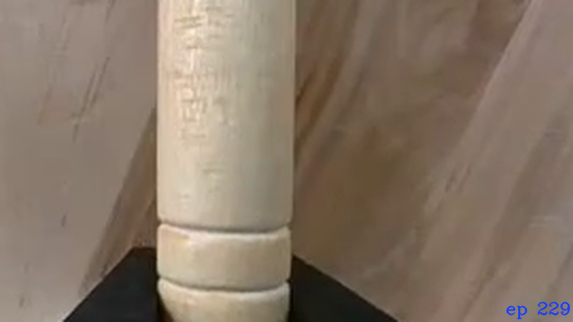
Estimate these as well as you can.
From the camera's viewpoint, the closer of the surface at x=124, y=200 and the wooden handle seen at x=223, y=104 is the wooden handle seen at x=223, y=104.
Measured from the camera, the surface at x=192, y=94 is 80 mm away.
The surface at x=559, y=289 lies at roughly 123 mm from the camera.
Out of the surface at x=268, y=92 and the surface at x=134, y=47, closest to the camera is the surface at x=268, y=92.
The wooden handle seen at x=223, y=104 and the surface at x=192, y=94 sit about 4 mm from each other.
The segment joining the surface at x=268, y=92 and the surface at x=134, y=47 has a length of 32 mm.
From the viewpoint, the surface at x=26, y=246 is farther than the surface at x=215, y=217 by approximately 27 mm.
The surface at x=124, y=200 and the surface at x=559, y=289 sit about 73 mm from each other.
